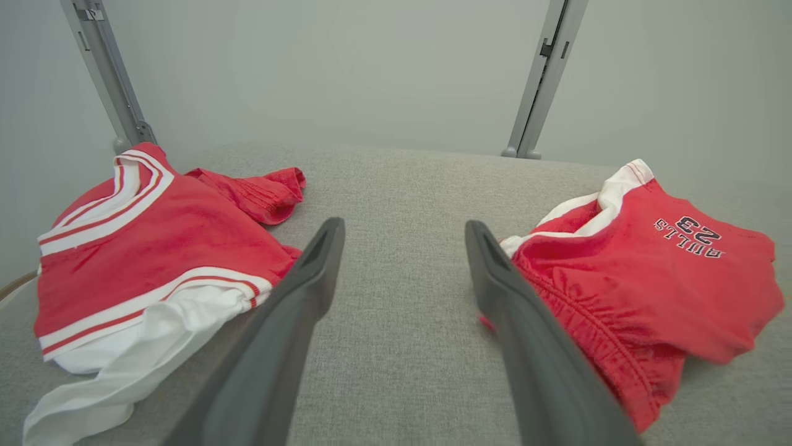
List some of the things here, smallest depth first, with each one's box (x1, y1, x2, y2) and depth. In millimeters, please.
red and white garment: [501, 160, 784, 432]; 186 mm
red and white garment: [24, 143, 305, 445]; 204 mm
red jersey: [34, 143, 305, 359]; 220 mm

